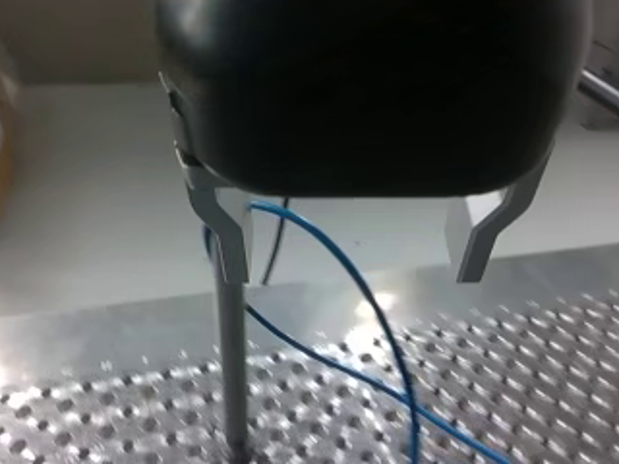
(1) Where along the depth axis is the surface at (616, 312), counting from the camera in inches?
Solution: 14.7
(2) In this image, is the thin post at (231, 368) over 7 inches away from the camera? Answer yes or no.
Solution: yes
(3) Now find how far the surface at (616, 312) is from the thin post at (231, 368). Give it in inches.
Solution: 10.3
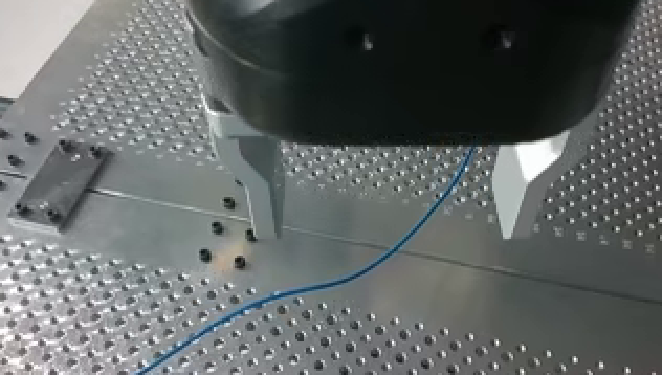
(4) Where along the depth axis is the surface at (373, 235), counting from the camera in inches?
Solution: 22.1
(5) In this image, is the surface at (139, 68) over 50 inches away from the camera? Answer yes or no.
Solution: no
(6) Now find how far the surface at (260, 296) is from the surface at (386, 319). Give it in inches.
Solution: 4.1
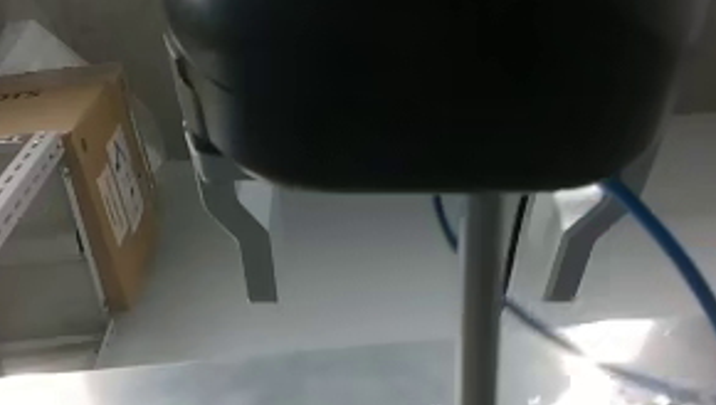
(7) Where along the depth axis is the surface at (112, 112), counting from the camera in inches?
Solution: 65.3
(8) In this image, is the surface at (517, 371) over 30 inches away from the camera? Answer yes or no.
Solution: no
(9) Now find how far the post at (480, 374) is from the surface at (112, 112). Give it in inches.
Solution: 62.2
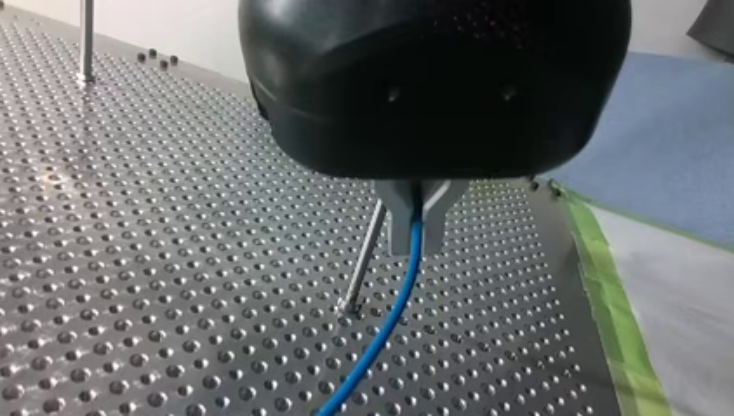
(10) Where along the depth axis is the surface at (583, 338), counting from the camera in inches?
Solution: 16.3
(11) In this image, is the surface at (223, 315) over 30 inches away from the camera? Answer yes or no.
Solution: no
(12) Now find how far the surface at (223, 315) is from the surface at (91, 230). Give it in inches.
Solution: 4.6
